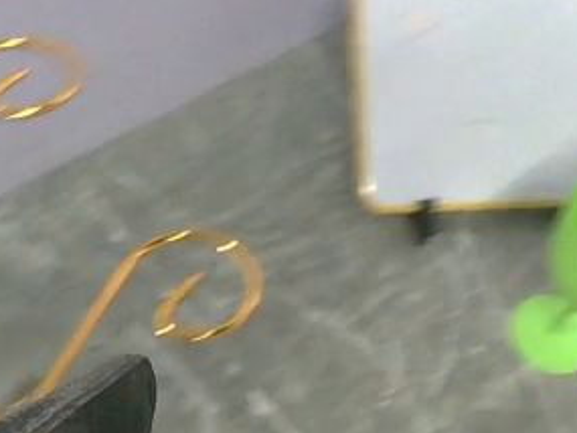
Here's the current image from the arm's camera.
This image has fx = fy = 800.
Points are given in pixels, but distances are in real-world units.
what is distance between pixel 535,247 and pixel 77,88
40.8 cm.

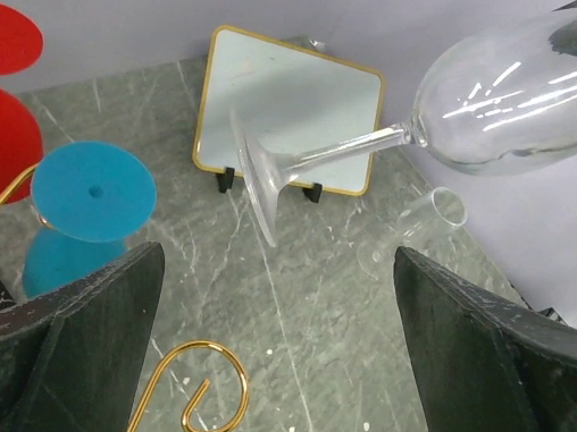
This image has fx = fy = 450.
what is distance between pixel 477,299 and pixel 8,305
49.9 cm.

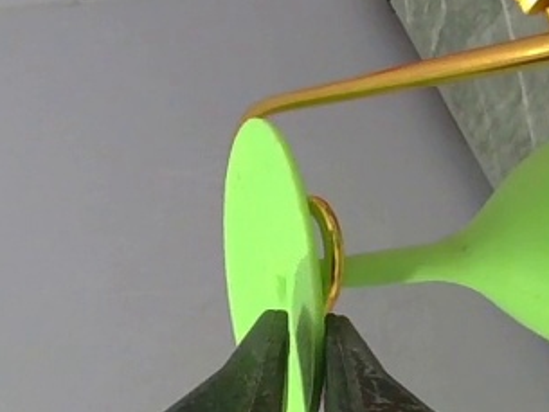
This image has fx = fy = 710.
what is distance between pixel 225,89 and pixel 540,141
22.9 cm.

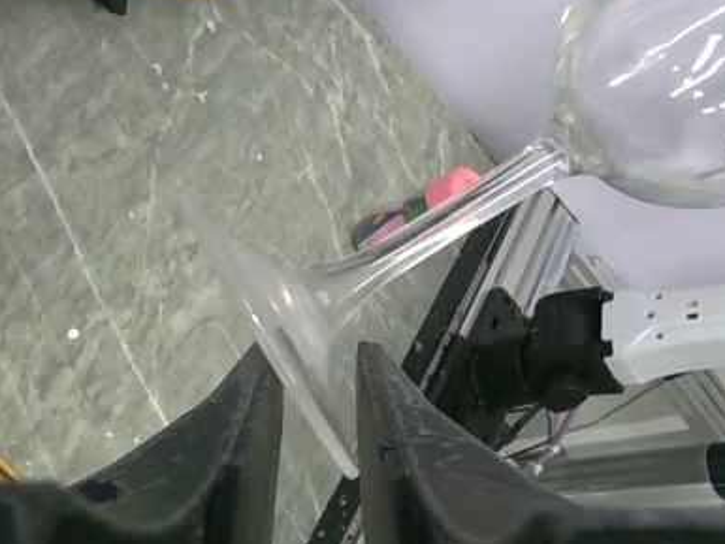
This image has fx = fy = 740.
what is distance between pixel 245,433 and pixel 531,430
67.8 cm.

